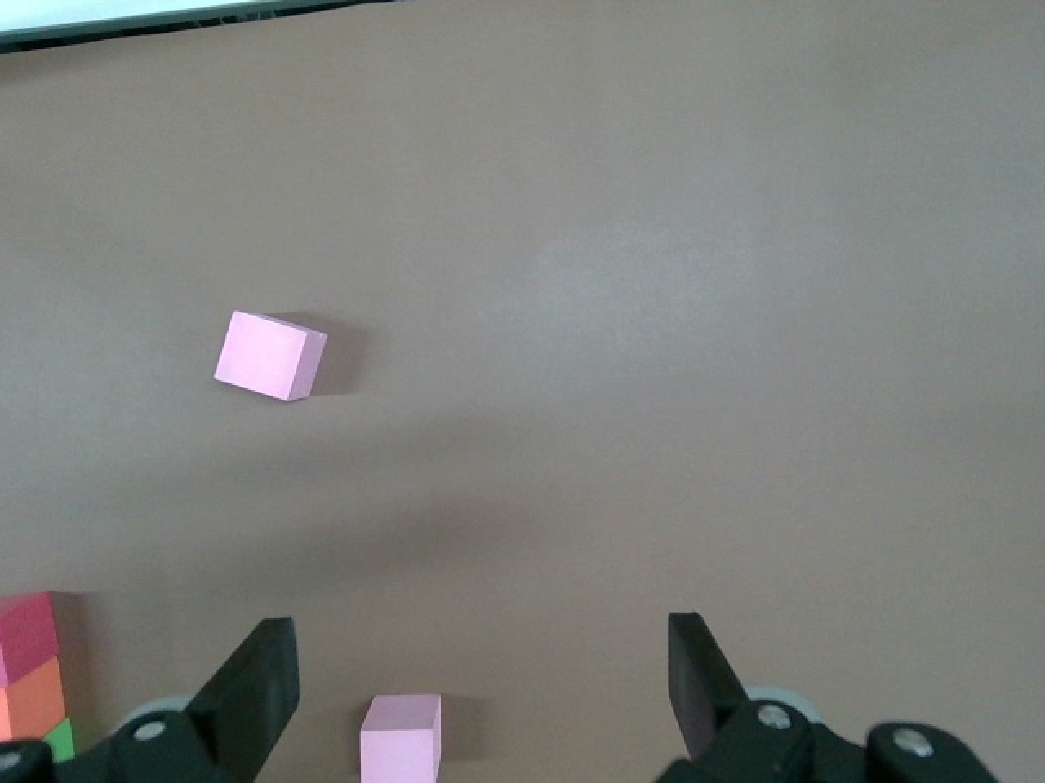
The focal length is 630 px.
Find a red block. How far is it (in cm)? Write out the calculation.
Location: (26, 615)
Endpoints: (29, 594), (29, 672)
Size in the image = 672 − 594 = 78 px
True size ≈ 6.7 cm
Depth = focal length × true size / size in the image = 630 × 6.7 / 78 = 54.1 cm
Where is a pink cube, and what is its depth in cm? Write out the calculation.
Location: (270, 354)
Endpoints: (223, 343), (316, 370)
Size in the image = √((316 − 223)² + (370 − 343)²) = 97 px
True size ≈ 7.6 cm
Depth = focal length × true size / size in the image = 630 × 7.6 / 97 = 49.4 cm
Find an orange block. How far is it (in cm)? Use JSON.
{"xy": [30, 702], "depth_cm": 54.7}
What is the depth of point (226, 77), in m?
0.56
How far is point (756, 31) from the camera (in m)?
0.56
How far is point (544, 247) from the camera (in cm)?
57.1
